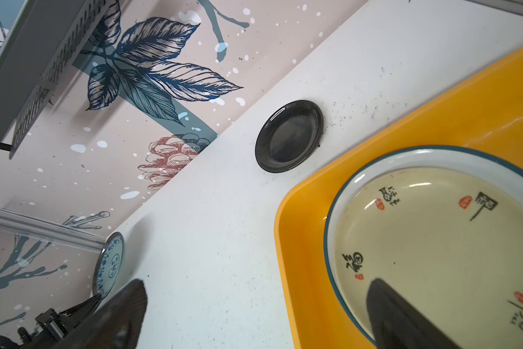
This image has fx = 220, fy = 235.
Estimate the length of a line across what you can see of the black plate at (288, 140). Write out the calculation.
Physical size ≈ 14.7 cm
Edge pixels: (264, 169), (314, 103)
Size in pixels = sqrt((314 - 264)^2 + (169 - 103)^2) = 83 px
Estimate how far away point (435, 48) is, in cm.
33.1
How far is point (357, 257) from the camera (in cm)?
22.9
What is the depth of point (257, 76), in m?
0.566
